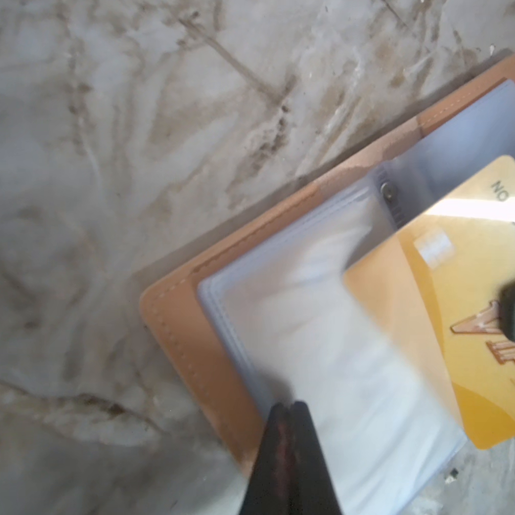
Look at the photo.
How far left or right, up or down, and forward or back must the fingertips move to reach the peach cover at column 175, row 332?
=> 0.030 m left, then 0.024 m up, then 0.007 m forward
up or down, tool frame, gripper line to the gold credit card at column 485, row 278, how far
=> 0.028 m up
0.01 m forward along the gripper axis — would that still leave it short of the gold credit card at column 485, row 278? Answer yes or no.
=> yes
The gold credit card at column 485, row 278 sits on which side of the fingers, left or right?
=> right
